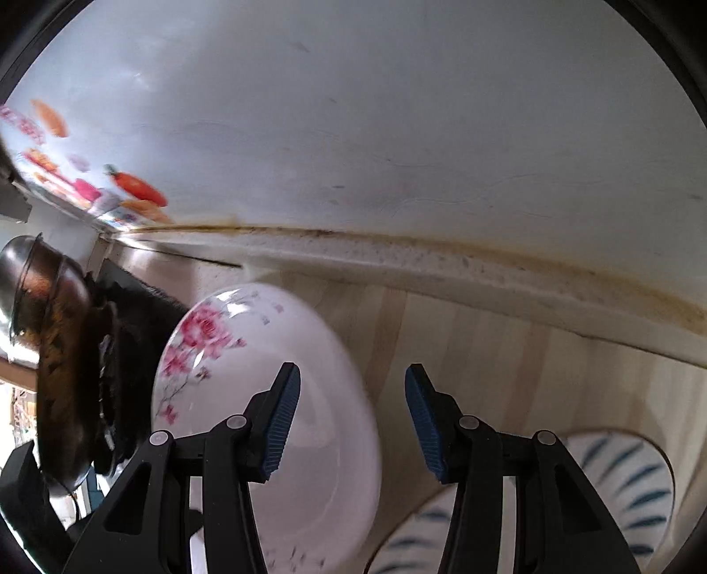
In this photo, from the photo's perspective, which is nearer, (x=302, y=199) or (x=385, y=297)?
(x=302, y=199)

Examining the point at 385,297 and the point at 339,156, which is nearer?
the point at 339,156

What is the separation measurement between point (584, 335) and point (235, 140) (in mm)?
180

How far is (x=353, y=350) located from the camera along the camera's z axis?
15.5 centimetres

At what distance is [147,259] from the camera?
0.342 m

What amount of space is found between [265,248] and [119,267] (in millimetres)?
495

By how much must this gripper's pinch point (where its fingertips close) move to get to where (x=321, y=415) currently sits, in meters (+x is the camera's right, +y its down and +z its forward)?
(-0.018, 0.029, 0.014)

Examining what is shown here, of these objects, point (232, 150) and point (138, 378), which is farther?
point (138, 378)

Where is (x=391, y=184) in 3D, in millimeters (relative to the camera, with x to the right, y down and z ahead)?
(13, -38, 84)

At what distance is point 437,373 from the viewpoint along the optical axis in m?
0.132

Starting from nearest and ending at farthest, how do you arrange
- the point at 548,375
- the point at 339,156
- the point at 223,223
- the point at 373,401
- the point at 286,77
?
the point at 286,77, the point at 339,156, the point at 548,375, the point at 373,401, the point at 223,223

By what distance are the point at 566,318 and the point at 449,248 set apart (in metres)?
0.067

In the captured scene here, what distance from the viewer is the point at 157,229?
10.15 inches

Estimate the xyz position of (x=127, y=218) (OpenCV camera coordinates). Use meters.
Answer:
(-0.289, -0.104, 0.252)

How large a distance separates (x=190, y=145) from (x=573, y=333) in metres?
0.200

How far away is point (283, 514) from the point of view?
130 mm

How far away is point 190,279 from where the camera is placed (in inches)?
10.04

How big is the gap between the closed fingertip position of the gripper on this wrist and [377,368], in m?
0.021

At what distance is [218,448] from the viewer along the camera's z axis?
0.201 feet

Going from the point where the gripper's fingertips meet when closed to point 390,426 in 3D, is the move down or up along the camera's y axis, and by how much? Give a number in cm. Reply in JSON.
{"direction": "down", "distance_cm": 3.1}

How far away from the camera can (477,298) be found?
120mm

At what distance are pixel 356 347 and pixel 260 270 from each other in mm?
102

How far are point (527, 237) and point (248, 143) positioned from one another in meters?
0.104

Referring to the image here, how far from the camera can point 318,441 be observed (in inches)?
5.50

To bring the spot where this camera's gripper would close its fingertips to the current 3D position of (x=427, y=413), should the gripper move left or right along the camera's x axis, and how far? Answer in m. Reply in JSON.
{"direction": "right", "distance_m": 0.024}

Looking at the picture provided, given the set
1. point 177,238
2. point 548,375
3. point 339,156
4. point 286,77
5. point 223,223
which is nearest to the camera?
point 286,77

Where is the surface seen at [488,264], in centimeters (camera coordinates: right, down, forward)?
(5.6, -1.4, 10.1)
